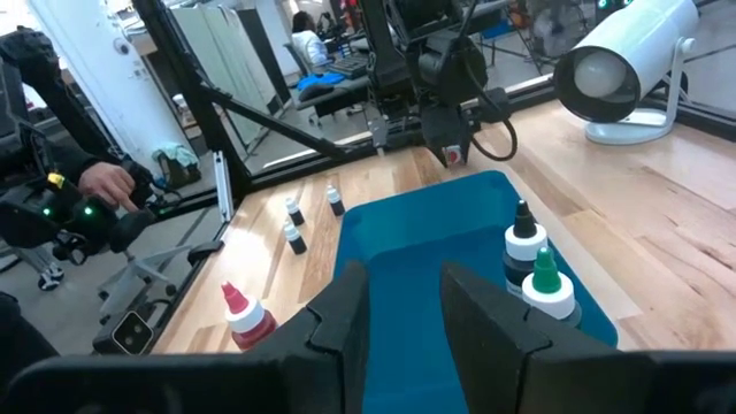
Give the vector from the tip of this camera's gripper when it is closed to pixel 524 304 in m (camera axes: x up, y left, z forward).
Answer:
(-0.001, -0.021, -0.033)

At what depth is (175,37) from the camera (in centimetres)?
66.4

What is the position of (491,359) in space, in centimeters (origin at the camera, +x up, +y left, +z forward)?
(-2.9, -2.3, 7.1)

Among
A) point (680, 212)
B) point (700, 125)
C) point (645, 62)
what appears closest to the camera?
point (680, 212)

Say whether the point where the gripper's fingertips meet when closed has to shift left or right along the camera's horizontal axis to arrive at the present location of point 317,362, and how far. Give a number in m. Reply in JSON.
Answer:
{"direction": "left", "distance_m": 0.017}

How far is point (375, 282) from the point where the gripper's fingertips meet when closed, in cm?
32.2

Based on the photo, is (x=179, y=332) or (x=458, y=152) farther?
(x=458, y=152)

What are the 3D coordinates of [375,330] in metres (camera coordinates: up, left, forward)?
(-0.118, -0.006, 0.363)

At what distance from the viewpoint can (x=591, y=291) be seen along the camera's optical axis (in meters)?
0.32

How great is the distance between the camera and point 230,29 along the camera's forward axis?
15.644 feet

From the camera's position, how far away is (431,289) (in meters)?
0.39

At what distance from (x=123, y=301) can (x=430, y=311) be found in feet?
8.73

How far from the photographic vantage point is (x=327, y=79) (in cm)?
132.3

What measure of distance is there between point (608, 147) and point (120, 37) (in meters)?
4.44

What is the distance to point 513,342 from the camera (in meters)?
0.06

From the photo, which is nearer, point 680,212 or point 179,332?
point 680,212

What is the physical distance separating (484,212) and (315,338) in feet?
1.32

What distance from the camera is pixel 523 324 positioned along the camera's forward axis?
66 mm

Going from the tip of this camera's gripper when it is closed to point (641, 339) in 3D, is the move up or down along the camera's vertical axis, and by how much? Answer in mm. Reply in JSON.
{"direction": "down", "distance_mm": 77}

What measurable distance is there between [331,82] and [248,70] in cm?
431.8

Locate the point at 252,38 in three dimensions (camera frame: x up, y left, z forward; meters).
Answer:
(2.281, 1.563, 4.952)

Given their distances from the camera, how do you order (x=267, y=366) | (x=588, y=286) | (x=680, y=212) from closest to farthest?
1. (x=267, y=366)
2. (x=588, y=286)
3. (x=680, y=212)

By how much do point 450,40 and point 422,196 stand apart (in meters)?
0.17

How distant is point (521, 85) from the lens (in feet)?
2.65

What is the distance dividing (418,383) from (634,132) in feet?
1.48

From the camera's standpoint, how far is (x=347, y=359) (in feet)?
0.21

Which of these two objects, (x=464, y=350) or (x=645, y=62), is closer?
(x=464, y=350)
